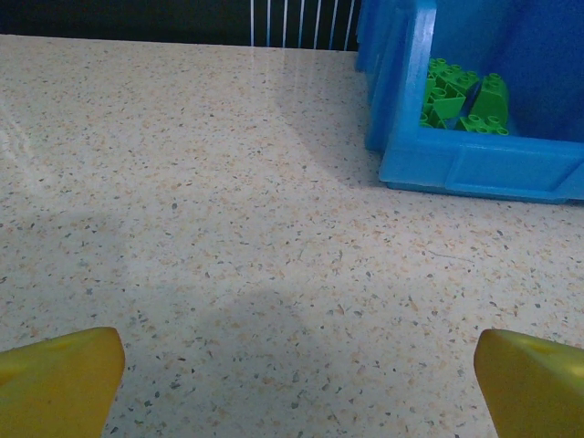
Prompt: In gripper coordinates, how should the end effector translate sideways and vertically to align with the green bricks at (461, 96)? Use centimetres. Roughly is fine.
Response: right 14 and up 3

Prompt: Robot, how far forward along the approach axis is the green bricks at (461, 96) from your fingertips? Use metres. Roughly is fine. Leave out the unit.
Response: 0.24

